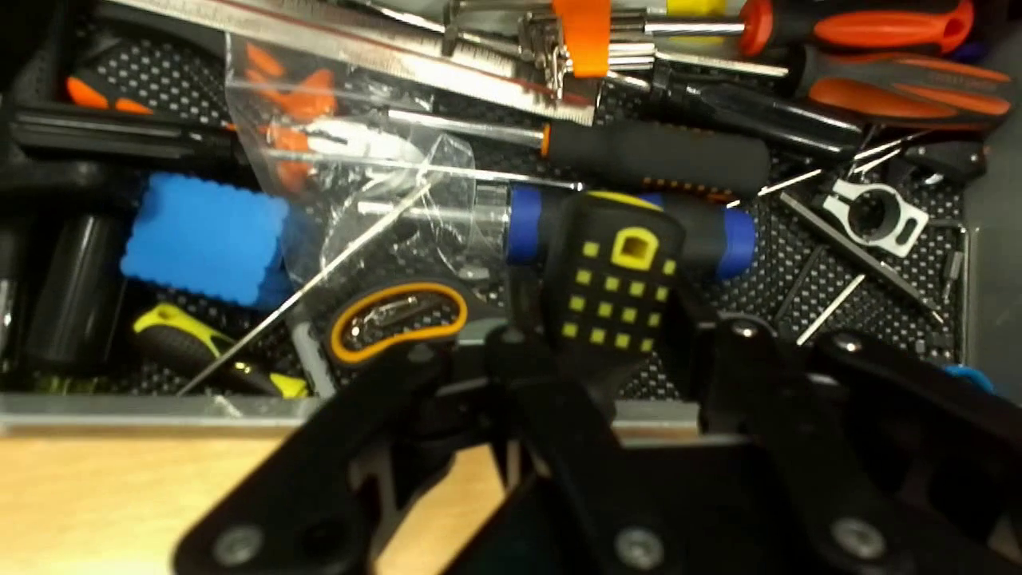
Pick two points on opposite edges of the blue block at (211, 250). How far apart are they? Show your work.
Actual size ≈ 4.9 cm
Opposite edges: (201, 293), (228, 185)
Size in the image = √((228 - 201)² + (293 - 185)²) = 111 px
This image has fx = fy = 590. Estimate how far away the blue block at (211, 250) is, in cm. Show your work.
Distance = focal length × actual size / size in the image = 590 × 4.9 / 111 = 26.0 cm
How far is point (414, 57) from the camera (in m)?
0.284
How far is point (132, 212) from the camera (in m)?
0.260
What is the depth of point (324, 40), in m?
0.280
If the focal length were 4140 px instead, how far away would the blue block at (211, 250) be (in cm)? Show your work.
Distance = focal length × actual size / size in the image = 4140 × 4.9 / 111 = 182.8 cm
